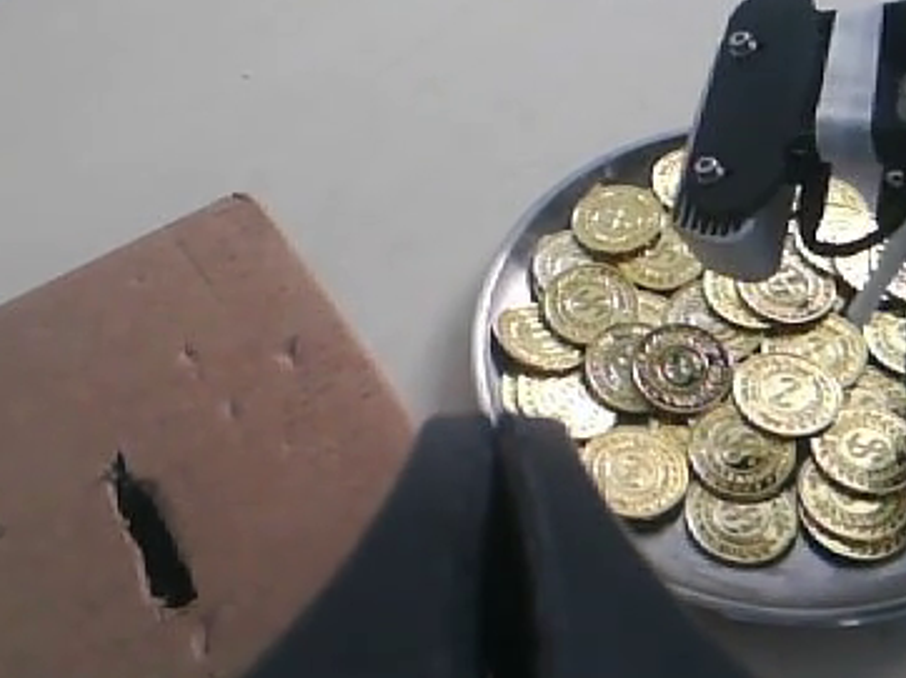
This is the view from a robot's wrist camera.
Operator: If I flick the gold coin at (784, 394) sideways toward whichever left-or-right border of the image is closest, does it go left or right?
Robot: right
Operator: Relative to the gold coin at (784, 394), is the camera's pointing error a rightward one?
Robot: no
